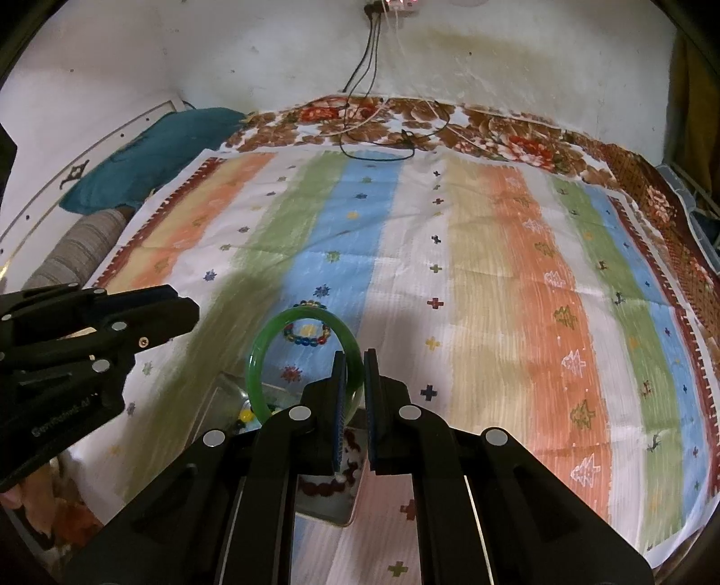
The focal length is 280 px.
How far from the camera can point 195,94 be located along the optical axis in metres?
0.82

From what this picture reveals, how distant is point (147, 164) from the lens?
0.56 meters

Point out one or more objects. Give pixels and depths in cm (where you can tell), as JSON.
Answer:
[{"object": "red bead bracelet", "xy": [324, 486]}, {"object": "box", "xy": [324, 513], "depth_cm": 18.2}, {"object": "green bangle", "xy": [306, 314]}]

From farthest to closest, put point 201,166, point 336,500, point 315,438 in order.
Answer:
point 201,166, point 336,500, point 315,438

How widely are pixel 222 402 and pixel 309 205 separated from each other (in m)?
0.37

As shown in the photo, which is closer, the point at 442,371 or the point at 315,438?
the point at 315,438

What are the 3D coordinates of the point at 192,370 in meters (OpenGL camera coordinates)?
(-0.197, -0.090, -0.275)

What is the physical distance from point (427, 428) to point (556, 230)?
1.690 ft

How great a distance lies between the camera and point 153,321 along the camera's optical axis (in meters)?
0.10

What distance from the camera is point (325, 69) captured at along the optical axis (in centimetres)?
71.8

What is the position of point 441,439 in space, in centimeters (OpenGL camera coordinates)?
(2.3, -4.0, -6.6)

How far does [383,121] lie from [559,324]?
74.8 cm

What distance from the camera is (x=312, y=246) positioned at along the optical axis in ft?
1.33

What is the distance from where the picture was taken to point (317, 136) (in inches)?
27.97

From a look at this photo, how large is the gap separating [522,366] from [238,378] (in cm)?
29.0

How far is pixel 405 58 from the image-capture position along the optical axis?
64.1 cm

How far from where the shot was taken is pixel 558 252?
0.38 m

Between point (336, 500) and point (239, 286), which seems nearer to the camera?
point (336, 500)
